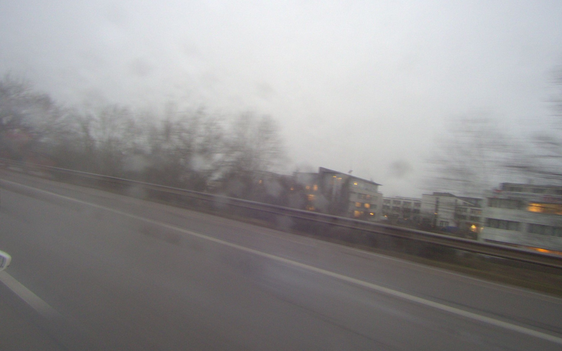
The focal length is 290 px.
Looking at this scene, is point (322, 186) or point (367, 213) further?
point (322, 186)

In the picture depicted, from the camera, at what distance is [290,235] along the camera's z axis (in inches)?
360

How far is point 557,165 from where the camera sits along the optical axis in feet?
44.5

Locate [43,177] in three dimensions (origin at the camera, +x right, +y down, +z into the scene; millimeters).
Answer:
(-17115, -428, 20692)

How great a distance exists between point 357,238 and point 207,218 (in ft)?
22.2

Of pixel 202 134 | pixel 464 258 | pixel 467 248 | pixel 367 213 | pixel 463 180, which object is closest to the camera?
pixel 467 248

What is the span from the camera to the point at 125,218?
8.29 m

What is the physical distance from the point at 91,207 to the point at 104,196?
14.5ft

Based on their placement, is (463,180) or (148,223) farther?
(463,180)

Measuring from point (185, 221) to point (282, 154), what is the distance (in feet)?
39.2

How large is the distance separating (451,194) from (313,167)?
77.9ft

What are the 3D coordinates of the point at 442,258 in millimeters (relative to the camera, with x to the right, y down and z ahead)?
(5699, 2559, 10275)

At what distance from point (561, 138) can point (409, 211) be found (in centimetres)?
701

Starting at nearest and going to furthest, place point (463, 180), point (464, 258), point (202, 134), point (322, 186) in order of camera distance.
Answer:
point (464, 258) < point (463, 180) < point (202, 134) < point (322, 186)

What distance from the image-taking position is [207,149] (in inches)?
930

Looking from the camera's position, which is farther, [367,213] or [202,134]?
[202,134]

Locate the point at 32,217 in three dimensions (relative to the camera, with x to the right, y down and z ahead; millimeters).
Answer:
(-5878, 763, 6797)

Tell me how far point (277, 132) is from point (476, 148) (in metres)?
12.8

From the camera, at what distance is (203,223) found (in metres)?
9.01

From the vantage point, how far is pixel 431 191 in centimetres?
1120

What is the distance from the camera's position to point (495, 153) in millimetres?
10658

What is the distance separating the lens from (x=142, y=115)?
20106mm

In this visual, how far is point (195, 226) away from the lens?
27.5 feet
